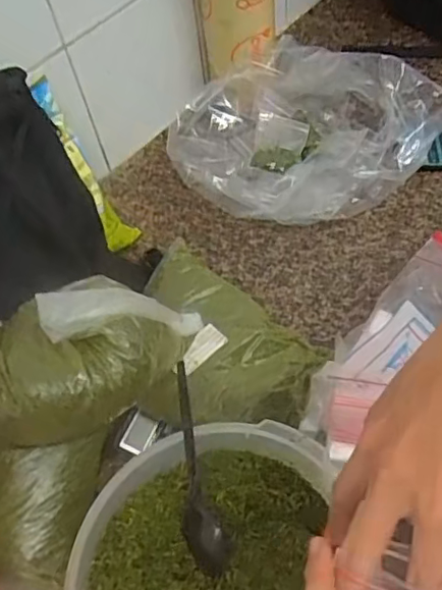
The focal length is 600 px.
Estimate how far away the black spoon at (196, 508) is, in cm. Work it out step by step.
Edges: (177, 365), (229, 562)
Actual span across the line of sight ≈ 15.1 cm
Span in pixels = √((229 − 177)² + (562 − 365)²) = 204 px
Depth = focal length × actual span / span in pixels = 600 × 15.1 / 204 = 44.4 cm
